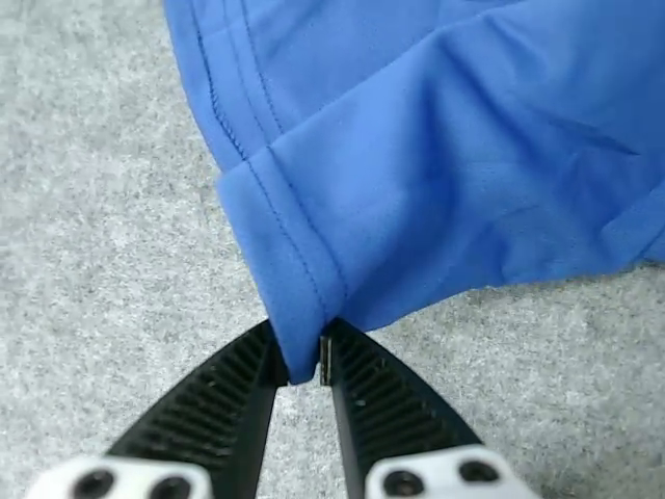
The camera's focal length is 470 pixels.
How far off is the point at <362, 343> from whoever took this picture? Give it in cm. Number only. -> 11.6
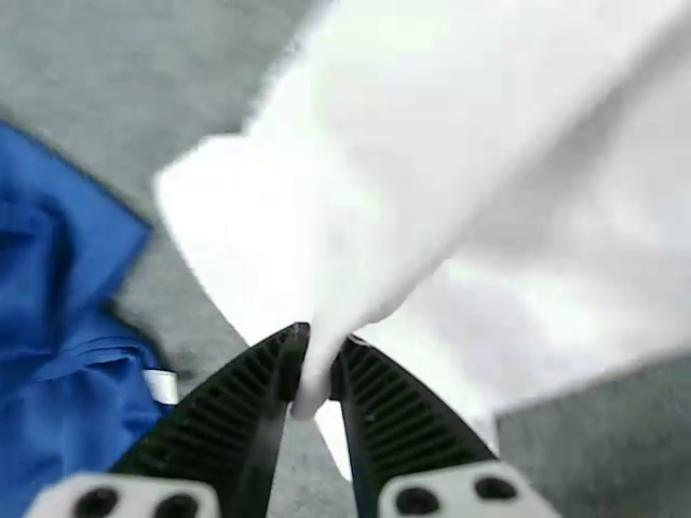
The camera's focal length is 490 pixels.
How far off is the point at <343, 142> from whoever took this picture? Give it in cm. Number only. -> 18.2
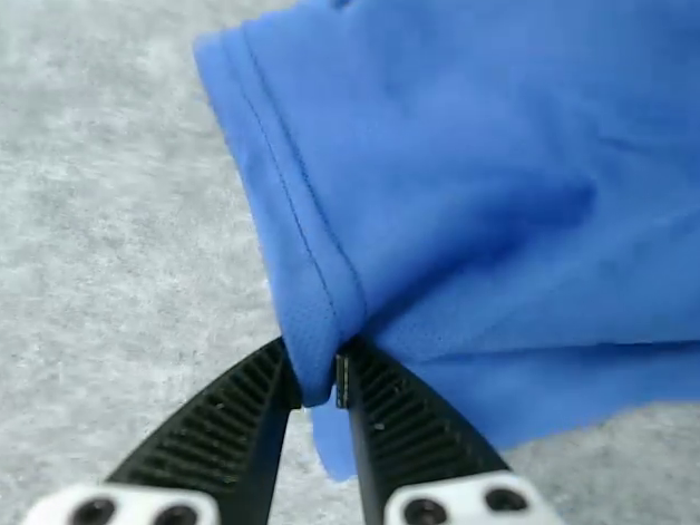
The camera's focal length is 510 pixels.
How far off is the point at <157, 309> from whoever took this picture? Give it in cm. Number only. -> 17.1
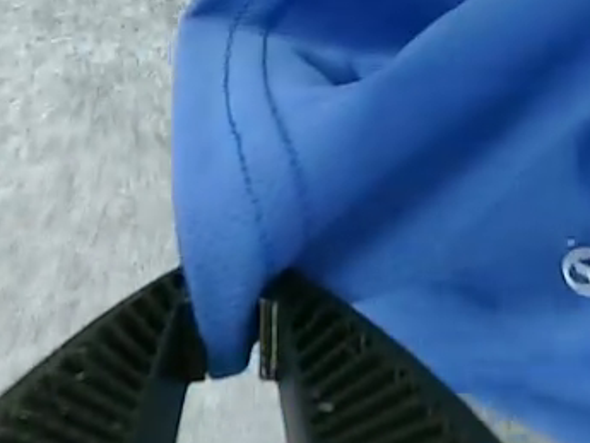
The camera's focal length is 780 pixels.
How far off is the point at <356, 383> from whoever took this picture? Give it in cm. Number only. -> 10.2
